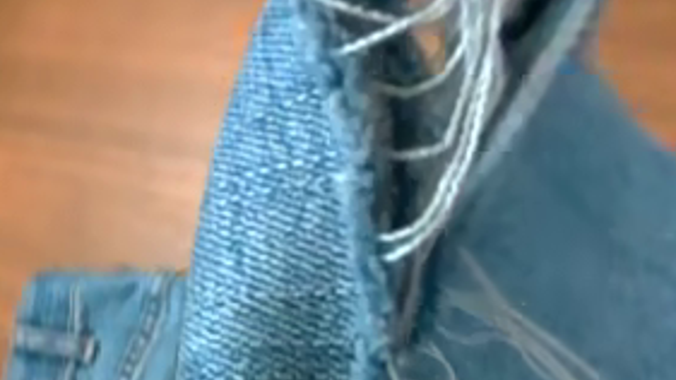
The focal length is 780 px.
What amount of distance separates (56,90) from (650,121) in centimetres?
37.3

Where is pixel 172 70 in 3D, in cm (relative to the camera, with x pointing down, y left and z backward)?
(-7.4, 10.4, -48.3)

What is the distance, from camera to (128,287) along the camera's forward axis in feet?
1.350

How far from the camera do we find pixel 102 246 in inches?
18.06

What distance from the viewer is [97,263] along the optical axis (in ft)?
1.497

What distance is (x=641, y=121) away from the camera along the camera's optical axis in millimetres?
354

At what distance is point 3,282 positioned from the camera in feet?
1.586

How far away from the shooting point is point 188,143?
458 millimetres

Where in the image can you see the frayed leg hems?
(350, 128)

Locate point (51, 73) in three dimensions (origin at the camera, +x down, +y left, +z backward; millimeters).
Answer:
(-81, 200, -532)

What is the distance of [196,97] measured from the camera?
1.533ft

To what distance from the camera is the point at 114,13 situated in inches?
20.61
